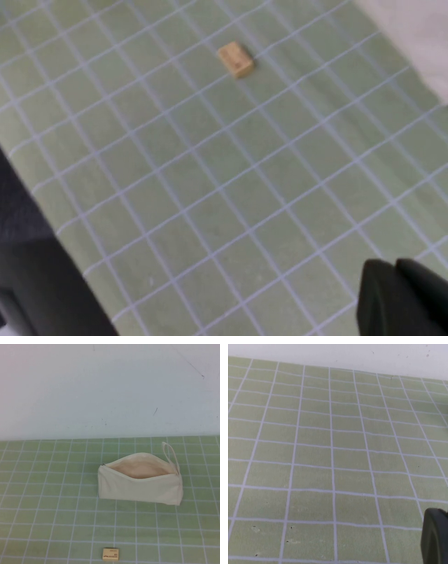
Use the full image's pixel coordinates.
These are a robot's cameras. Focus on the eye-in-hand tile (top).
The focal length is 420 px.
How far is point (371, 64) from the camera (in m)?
0.42
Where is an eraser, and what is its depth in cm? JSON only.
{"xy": [236, 59], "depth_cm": 42.3}
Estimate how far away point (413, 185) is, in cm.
38.4
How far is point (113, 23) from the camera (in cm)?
44.0
